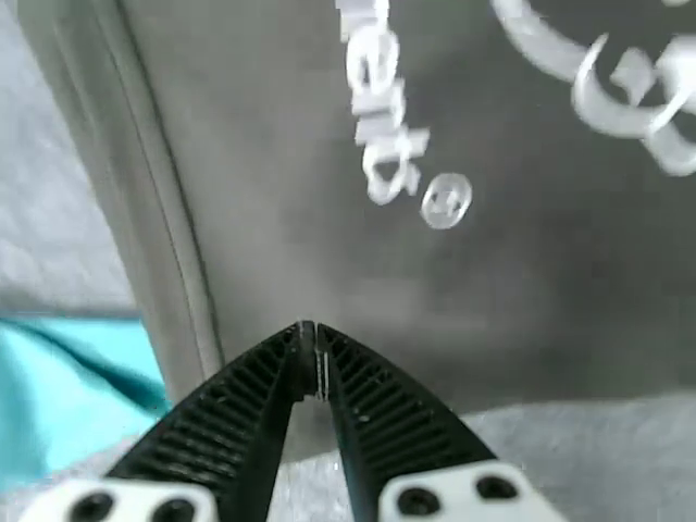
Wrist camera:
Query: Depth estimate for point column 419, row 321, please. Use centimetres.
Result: around 15.3 cm
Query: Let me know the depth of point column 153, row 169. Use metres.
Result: around 0.133 m
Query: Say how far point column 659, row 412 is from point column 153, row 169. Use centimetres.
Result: around 17.7 cm
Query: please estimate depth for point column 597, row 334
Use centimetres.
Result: around 15.5 cm
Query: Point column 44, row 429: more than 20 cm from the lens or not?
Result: no
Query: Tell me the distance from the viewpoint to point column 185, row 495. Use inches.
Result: around 2.9 in
